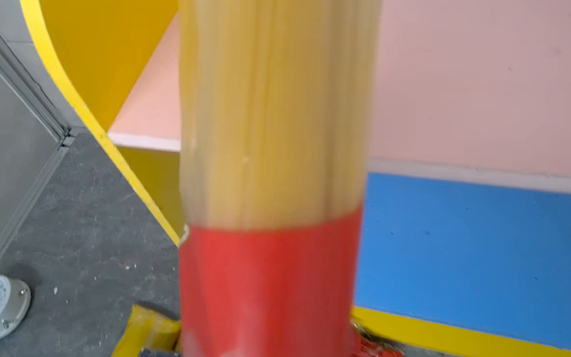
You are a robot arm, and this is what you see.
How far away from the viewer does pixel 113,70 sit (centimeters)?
20.3

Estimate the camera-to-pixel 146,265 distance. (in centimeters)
58.8

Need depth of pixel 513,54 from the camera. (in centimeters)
22.0

